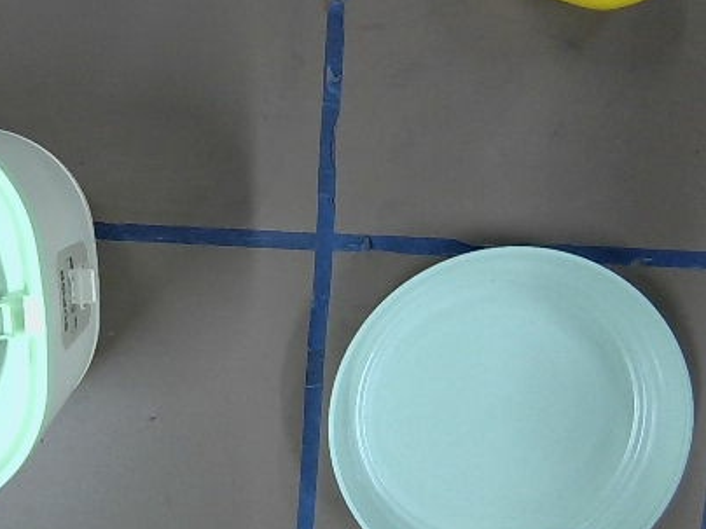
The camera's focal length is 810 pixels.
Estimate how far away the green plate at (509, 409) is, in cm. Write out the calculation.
Physical span ≈ 20.4 cm
Edge pixels: (341, 487), (679, 349)
Span in pixels = √((679 - 341)² + (487 - 349)²) = 365 px
Distance = focal length · physical span / span in pixels = 810 · 20.4 / 365 = 45.3 cm
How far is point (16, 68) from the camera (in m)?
0.46
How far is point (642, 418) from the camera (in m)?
0.46
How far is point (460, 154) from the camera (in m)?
0.46
